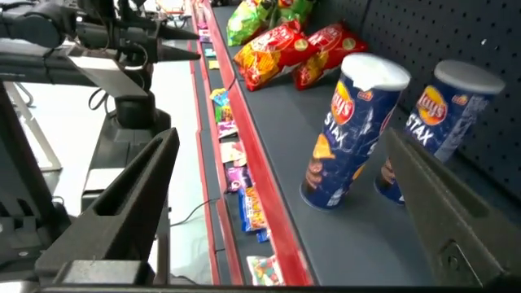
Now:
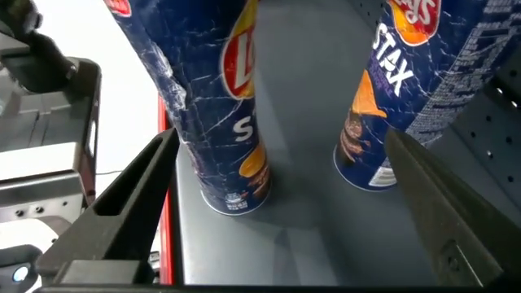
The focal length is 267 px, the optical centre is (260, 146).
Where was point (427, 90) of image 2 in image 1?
[440, 142]
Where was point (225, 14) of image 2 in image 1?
[392, 104]
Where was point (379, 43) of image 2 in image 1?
[411, 123]
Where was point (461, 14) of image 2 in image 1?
[454, 115]
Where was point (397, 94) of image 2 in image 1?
[424, 144]
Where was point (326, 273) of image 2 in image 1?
[384, 245]
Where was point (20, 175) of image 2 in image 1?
hidden
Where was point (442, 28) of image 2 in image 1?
[446, 119]
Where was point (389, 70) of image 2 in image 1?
[418, 134]
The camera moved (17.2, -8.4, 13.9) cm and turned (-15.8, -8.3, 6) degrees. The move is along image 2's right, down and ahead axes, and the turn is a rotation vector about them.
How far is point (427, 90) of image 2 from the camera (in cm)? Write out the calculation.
In image 1: (440, 142)
Lens distortion: small
With the camera's turn undone = (440, 142) rotated by (15.8, 8.3, -6) degrees = (510, 35)
Parallax in x = 510 − 427 = 83 px
Pixels from centre = 510 − 260 = 250 px
Depth = (focal length × move right − pixels from centre × move ahead) / parallax = (267 × 17.2 − 250 × 13.9) / 83 = (4592.4 − 3475) / 83 = 1117.4 / 83 = 13.5 cm
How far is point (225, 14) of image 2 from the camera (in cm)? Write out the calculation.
In image 1: (392, 104)
Lens distortion: small
With the camera's turn undone = (392, 104) rotated by (15.8, 8.3, -6) degrees = (451, -5)
Parallax in x = 451 − 225 = 226 px
Pixels from centre = 451 − 260 = 191 px
Depth = (focal length × move right − pixels from centre × move ahead) / parallax = (267 × 17.2 − 191 × 13.9) / 226 = (4592.4 − 2654.9) / 226 = 1937.5 / 226 = 8.6 cm
